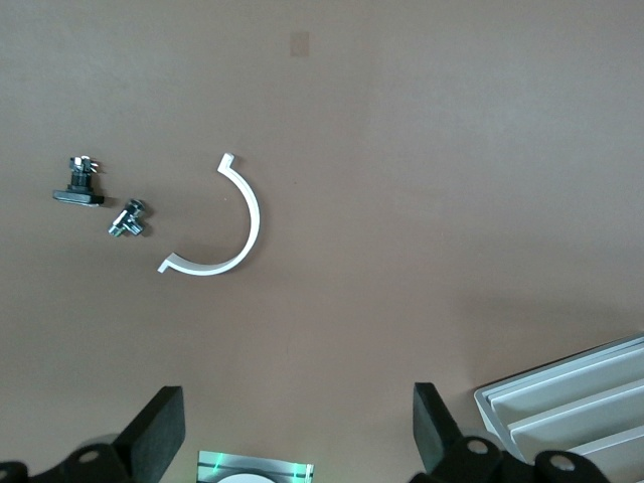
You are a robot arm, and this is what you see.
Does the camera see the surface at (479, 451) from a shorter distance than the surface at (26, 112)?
yes
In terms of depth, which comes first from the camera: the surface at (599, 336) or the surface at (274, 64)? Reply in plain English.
The surface at (274, 64), it seems.
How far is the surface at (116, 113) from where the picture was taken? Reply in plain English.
That's 515 mm.
